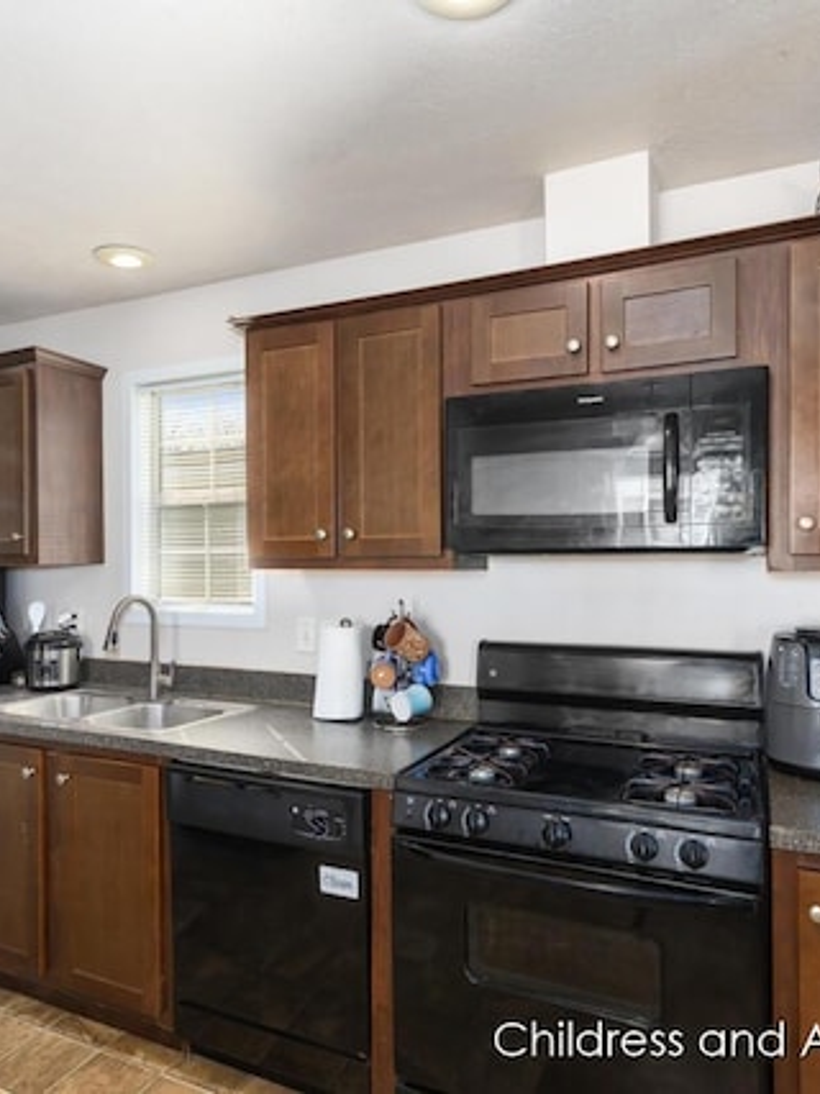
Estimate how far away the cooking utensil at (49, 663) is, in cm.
302.9
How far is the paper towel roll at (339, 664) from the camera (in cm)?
245.7
